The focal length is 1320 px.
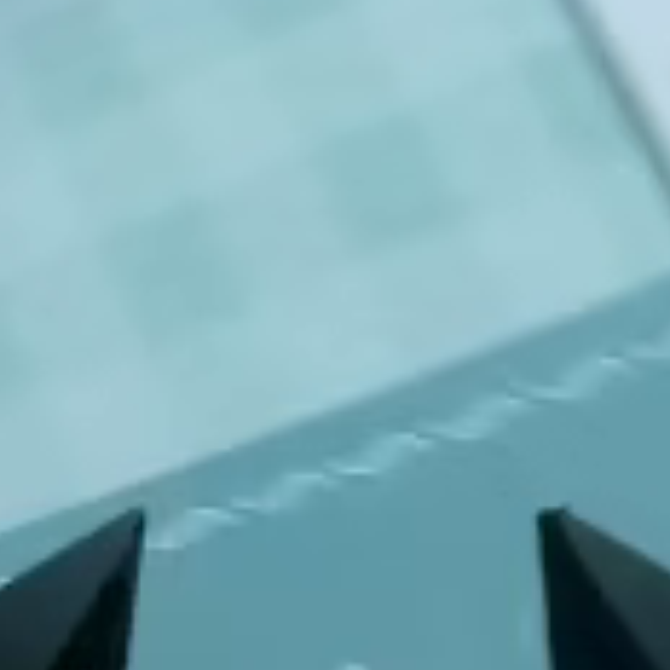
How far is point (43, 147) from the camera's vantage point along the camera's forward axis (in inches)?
18.40

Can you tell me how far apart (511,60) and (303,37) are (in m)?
0.073

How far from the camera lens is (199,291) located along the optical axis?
17.96 inches

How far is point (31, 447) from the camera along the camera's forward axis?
0.455m

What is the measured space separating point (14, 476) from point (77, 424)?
28mm

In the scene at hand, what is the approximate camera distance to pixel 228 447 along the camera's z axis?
0.449 m

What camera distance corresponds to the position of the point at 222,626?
44.2cm

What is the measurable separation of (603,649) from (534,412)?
0.278 meters

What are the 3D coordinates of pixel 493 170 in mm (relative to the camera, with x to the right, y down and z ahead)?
(54, -56, 452)

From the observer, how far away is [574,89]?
452 mm

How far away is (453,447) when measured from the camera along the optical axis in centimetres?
44.3

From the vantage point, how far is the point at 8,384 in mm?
458

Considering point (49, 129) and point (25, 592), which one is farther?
point (49, 129)

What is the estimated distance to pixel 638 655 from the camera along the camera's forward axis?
6.05 inches

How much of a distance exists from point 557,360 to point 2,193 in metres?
0.202

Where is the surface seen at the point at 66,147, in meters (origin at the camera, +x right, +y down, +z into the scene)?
(-0.095, -0.067, 0.467)

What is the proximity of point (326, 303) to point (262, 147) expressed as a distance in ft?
0.195

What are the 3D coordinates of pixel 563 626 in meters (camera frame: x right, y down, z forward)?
(0.031, 0.040, 0.184)

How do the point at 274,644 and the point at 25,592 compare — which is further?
the point at 274,644

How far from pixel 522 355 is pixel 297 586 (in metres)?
0.107
